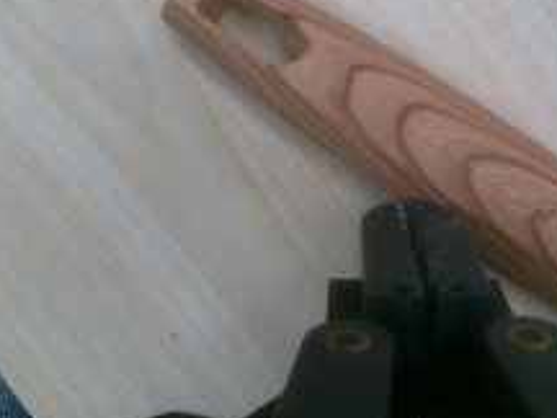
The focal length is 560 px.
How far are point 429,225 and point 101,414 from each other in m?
0.090

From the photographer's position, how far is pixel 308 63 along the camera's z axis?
102 mm

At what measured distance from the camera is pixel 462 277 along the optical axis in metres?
0.074

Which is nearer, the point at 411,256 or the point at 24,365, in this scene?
the point at 411,256

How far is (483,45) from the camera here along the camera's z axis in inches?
4.43

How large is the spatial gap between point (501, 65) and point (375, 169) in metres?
0.037

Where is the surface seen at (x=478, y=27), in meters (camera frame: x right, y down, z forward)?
(0.042, -0.038, 0.112)

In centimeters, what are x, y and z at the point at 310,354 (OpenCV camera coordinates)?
(0.4, 1.7, 6.7)

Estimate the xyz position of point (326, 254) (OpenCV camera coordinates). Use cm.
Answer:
(1.1, 1.0, 12.2)

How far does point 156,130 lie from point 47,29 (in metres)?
0.031

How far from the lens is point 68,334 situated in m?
0.133

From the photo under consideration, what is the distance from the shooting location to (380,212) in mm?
91

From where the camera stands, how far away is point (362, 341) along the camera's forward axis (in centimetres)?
7.1

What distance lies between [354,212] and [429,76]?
3.4 centimetres

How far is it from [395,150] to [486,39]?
35 mm

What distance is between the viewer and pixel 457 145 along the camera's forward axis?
9.8 cm

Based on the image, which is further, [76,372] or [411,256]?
[76,372]

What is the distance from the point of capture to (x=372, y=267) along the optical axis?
0.079 m

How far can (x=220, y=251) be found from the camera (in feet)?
0.413

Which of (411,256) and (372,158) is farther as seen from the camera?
(372,158)

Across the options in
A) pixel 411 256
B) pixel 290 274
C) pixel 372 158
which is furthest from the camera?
pixel 290 274

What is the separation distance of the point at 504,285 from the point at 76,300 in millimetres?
92

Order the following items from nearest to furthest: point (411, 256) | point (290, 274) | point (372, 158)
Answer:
point (411, 256), point (372, 158), point (290, 274)
